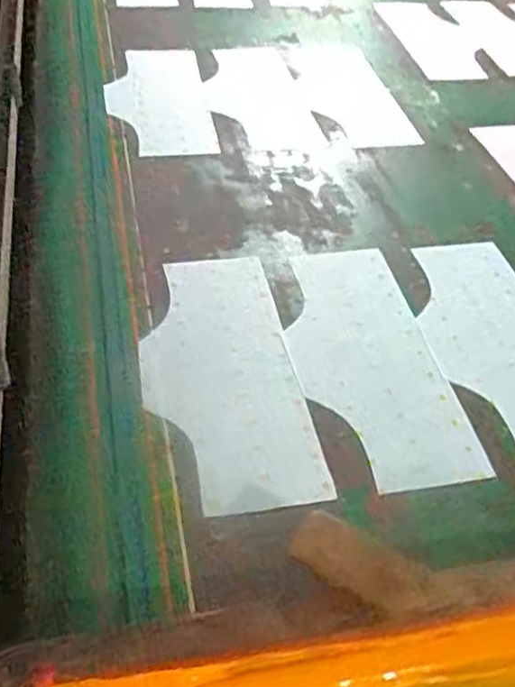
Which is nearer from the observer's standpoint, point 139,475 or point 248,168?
point 139,475

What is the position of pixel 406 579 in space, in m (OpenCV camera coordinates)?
(0.105, 0.165, 0.517)

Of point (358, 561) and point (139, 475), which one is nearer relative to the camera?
point (358, 561)

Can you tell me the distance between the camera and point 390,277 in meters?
0.824

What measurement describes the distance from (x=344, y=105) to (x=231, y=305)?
0.674 meters

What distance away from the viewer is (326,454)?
0.652 m

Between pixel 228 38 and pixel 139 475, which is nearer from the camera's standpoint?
pixel 139 475

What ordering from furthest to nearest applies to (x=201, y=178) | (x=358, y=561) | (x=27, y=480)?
(x=201, y=178)
(x=27, y=480)
(x=358, y=561)

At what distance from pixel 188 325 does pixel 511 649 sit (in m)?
0.413

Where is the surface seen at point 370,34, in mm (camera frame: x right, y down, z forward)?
(219, -598, 1291)

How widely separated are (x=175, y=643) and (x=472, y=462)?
32.1cm

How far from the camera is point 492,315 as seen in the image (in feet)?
2.602

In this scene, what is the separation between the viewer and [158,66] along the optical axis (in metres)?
1.141

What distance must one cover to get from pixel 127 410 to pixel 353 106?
0.839m

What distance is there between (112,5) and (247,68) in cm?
35.8

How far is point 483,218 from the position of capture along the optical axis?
36.15 inches

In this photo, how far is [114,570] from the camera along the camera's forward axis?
562 mm

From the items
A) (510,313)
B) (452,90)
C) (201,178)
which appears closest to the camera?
(510,313)

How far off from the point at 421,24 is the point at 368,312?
87.6 centimetres

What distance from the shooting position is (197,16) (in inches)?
51.50

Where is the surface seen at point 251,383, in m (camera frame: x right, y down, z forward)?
(-0.007, 0.038, 0.702)

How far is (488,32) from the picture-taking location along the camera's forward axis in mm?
1361

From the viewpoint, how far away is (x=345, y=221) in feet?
2.927
